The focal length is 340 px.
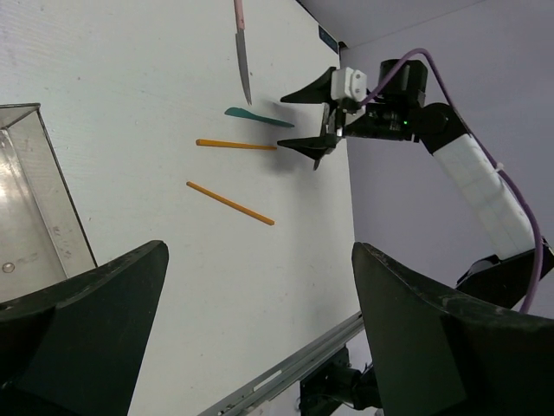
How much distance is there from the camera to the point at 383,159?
88.8 cm

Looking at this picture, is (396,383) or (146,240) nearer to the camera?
(396,383)

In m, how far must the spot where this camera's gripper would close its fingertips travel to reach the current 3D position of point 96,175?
0.256

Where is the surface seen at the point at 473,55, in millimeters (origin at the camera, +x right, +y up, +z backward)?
(463, 355, -768)

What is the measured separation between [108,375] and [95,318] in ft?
0.068

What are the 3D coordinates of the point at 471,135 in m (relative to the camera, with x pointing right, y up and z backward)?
(0.280, 0.105, -0.470)

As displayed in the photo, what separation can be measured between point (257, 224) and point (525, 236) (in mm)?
371

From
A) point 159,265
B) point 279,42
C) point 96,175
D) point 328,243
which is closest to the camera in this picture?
point 159,265

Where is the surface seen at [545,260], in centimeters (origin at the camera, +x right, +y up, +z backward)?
(34.8, -6.2, -42.5)

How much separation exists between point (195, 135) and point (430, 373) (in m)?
0.418

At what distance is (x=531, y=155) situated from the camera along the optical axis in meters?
0.711

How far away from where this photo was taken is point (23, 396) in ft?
0.226

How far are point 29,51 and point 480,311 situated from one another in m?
0.377

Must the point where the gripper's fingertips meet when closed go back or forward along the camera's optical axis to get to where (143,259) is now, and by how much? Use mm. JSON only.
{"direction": "back", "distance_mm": 25}

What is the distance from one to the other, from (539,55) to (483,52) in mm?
103

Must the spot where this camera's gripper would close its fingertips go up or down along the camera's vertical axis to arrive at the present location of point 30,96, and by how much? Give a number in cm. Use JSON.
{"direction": "up", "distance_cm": 11.7}

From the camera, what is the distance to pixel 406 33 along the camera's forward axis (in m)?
0.848

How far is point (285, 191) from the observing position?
0.615 metres

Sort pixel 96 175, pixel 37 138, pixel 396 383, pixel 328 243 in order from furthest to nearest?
pixel 328 243 → pixel 96 175 → pixel 37 138 → pixel 396 383

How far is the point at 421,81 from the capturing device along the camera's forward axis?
508mm

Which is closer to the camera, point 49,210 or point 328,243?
point 49,210

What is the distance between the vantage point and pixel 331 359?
69.4 cm

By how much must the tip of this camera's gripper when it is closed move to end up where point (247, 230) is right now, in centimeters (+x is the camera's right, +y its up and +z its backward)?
(-3.0, -1.3, -37.0)

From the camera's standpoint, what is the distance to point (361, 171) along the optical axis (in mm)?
922

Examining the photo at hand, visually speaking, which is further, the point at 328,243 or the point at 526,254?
the point at 328,243

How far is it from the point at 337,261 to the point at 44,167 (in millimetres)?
608

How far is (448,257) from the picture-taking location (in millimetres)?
805
